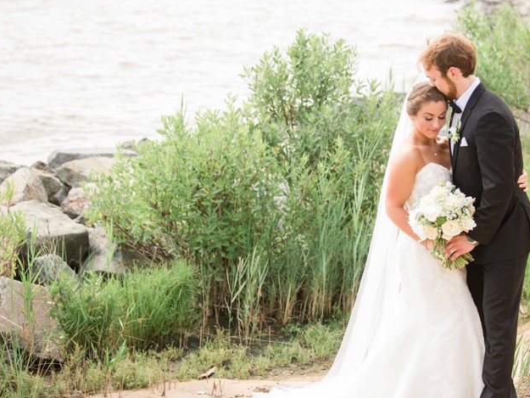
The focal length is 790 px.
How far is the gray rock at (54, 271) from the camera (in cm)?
669.1
